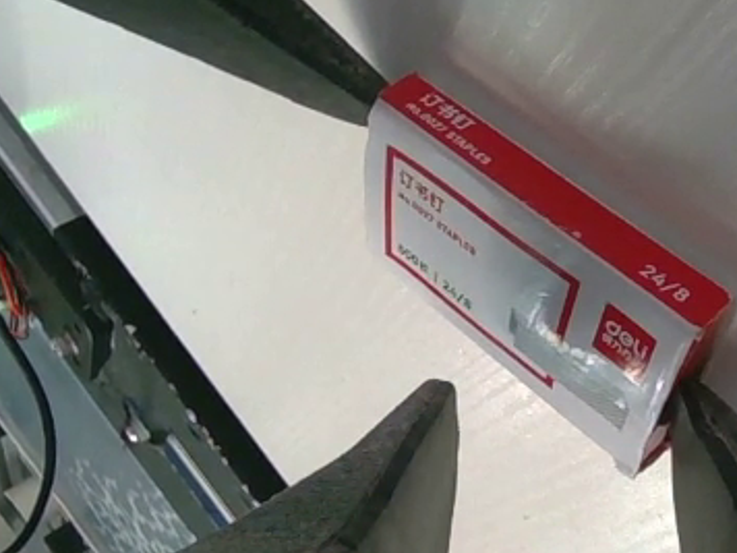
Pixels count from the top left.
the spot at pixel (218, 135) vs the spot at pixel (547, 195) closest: The spot at pixel (547, 195)
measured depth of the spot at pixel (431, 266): 15.7 cm
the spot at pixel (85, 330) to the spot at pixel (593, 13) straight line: 32.1 cm
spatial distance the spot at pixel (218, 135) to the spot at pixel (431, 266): 9.8 cm
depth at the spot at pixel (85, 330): 40.2 cm
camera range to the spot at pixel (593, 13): 12.1 cm
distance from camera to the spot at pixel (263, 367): 29.3 cm
